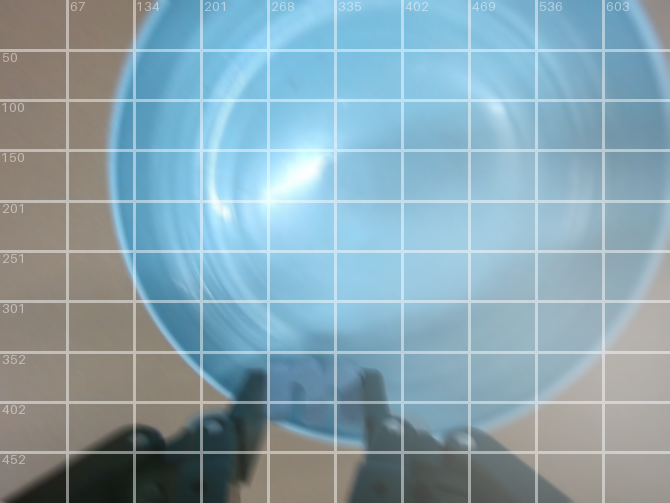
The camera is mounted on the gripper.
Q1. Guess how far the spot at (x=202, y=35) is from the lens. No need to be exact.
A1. About 0.15 m from the camera.

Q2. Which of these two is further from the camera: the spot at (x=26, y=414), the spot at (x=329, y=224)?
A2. Probably the spot at (x=26, y=414).

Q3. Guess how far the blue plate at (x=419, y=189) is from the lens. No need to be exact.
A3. Estimated at 0.16 m.

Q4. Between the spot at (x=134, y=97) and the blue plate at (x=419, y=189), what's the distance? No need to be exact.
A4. Best guess: 0.11 m.

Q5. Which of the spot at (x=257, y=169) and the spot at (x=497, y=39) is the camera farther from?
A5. The spot at (x=257, y=169), by depth.

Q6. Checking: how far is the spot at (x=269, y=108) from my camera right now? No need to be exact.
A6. 0.16 m.

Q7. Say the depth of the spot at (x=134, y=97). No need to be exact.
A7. Roughly 0.15 m.

